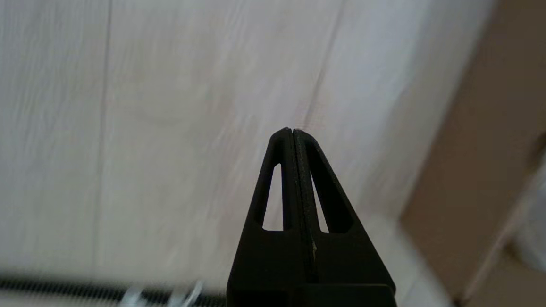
[INFO] the box wall seen at (491, 143) camera range (cm): 24
[INFO] the box wall seen at (491, 143) ↔ pixel (516, 109) distance (cm): 3
[INFO] pixel (516, 109) camera range (cm): 23
[INFO] camera proximity pixel (57, 58) vs pixel (132, 302): pixel (57, 58)
